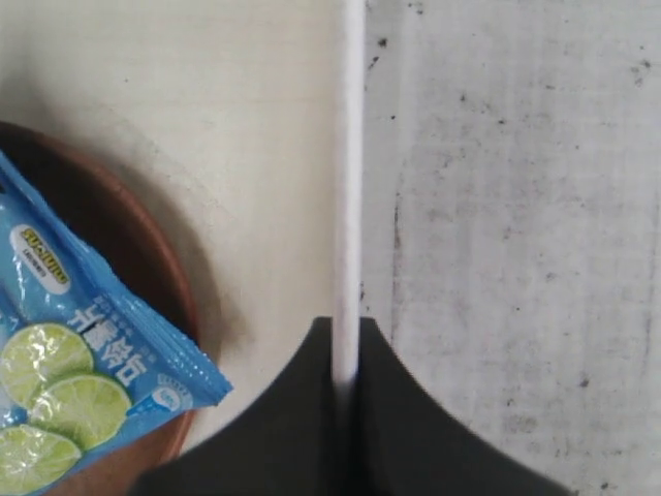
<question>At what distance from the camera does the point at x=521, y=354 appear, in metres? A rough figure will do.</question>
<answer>Estimated at 0.18m.</answer>
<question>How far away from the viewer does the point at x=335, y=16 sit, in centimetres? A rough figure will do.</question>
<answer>I'd estimate 17cm.</answer>
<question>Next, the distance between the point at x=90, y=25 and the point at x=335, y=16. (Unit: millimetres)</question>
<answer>approx 81mm</answer>
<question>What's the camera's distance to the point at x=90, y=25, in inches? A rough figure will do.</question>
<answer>Somewhere near 7in.</answer>
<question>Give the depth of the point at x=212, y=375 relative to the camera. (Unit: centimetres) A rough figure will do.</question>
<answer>16cm or so.</answer>
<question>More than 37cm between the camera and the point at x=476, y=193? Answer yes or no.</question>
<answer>no</answer>
